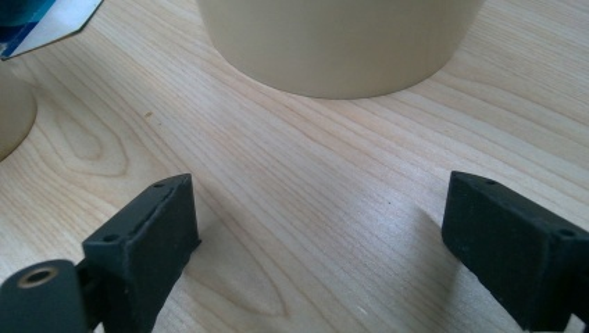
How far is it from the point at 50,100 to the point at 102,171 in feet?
0.155

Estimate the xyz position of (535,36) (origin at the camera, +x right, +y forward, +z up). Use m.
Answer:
(0.120, 0.149, 0.064)

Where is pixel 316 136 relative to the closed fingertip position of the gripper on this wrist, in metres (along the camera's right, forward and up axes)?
(0.000, 0.008, 0.018)

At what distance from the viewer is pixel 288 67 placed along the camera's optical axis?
119mm

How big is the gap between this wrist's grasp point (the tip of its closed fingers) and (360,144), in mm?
24

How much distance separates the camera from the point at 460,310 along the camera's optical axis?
0.295ft

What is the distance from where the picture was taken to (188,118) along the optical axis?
124mm

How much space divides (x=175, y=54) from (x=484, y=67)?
0.473 ft

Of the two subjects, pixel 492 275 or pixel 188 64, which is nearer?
pixel 492 275

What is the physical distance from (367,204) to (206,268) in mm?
58

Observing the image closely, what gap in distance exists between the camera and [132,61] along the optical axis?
14.0 centimetres

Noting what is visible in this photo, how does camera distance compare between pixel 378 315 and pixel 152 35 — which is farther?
pixel 152 35

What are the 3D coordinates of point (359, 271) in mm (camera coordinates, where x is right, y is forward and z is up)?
(21, 96, -33)

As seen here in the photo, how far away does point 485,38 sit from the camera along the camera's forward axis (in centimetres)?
14.9

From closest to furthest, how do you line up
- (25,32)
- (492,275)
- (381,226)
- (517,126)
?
(492,275)
(381,226)
(517,126)
(25,32)

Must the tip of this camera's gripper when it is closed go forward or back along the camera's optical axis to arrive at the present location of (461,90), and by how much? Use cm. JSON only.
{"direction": "forward", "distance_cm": 1.9}

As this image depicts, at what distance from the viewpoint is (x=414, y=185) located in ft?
0.361

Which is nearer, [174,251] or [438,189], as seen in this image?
[174,251]

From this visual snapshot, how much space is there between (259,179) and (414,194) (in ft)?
0.185

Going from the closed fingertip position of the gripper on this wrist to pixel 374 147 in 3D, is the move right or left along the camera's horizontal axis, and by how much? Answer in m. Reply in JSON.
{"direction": "right", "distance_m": 0.022}

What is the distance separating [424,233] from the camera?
101mm

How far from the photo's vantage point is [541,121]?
12.4cm

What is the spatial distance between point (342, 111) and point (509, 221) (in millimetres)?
75

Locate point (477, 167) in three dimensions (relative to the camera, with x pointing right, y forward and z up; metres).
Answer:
(0.069, 0.114, 0.000)

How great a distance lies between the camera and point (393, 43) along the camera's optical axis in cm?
10.8

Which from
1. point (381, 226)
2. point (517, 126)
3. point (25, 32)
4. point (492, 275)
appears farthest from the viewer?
point (25, 32)

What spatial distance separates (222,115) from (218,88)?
0.62 inches
